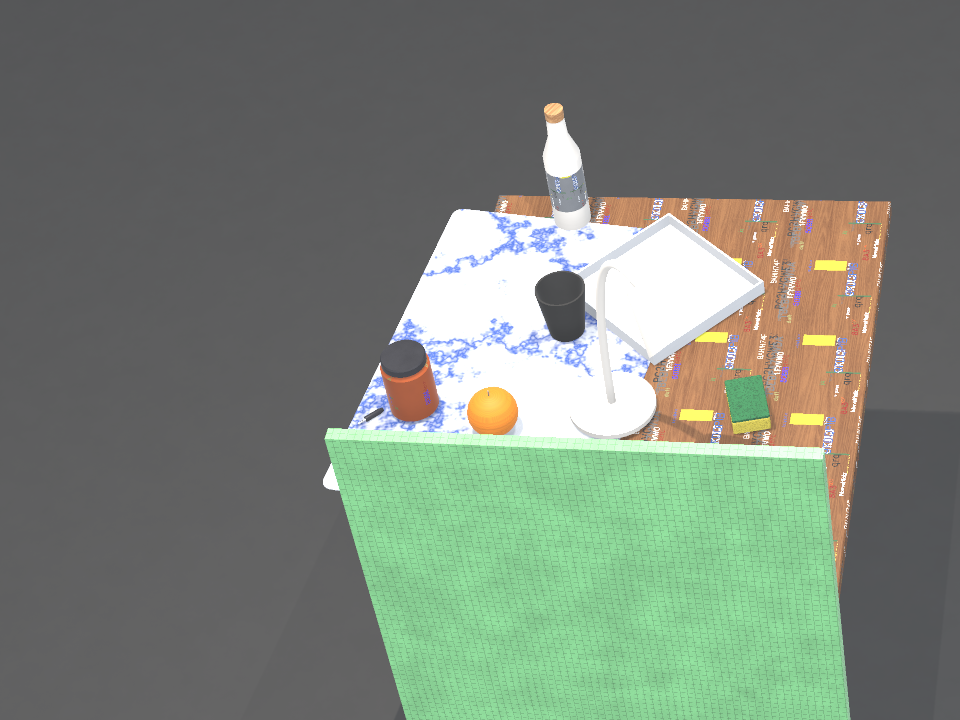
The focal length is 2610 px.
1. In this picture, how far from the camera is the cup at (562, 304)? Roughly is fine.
~4.0 metres
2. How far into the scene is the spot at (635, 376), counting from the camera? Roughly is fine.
~3.9 metres
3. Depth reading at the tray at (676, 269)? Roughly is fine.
~4.1 metres
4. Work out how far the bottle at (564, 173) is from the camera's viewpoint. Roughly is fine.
~4.1 metres
